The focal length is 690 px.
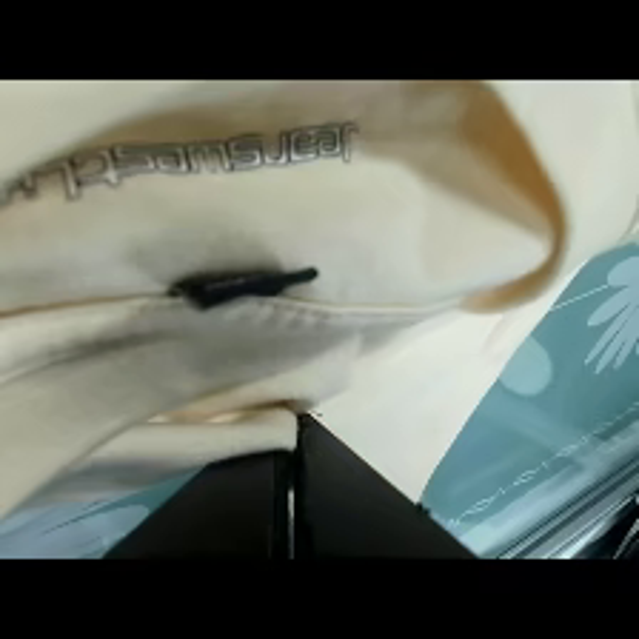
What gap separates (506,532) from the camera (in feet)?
1.110
